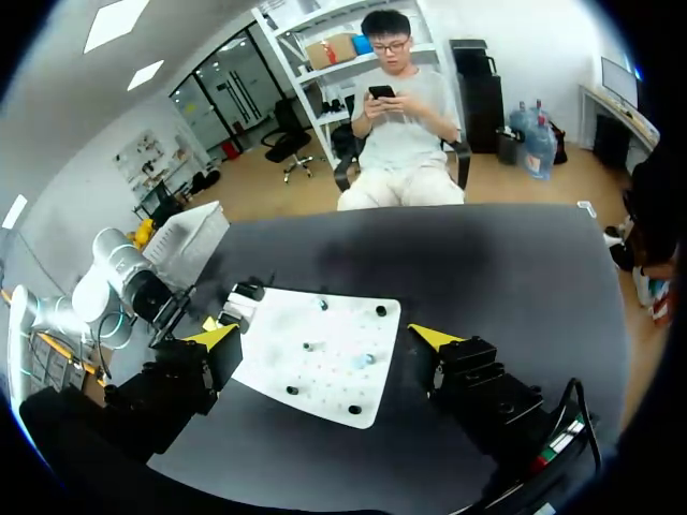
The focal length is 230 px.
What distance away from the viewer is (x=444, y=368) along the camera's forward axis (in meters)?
0.062

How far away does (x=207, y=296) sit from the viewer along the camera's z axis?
1.404 ft

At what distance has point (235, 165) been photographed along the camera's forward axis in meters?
3.935

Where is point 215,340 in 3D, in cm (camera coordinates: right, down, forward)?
(-4.8, 3.7, 8.0)

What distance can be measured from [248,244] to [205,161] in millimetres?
5405

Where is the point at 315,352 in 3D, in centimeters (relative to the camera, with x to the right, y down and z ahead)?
(-2.0, 12.7, 26.2)

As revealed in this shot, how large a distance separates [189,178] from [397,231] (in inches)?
210.56

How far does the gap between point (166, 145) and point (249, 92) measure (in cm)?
224.0

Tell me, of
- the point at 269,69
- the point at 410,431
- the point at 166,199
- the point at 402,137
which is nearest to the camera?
the point at 410,431

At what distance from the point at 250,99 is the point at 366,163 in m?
3.764

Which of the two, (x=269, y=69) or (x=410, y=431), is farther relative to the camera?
(x=269, y=69)

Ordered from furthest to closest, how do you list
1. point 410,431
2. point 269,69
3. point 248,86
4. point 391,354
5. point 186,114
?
point 186,114, point 248,86, point 269,69, point 391,354, point 410,431

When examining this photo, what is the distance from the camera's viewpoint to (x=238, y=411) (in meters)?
0.238

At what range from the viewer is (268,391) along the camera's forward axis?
244mm

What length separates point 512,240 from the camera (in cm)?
25.2

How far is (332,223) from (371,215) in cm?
7.7

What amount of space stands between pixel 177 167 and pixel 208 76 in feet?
6.872

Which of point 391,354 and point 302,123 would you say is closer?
point 391,354

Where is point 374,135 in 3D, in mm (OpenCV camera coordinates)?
(194, -518, 924)

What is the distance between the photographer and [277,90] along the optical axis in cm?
309.9

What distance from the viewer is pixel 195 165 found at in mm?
4354

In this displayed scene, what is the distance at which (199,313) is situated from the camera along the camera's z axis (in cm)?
40.2

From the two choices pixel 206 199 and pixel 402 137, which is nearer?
pixel 402 137
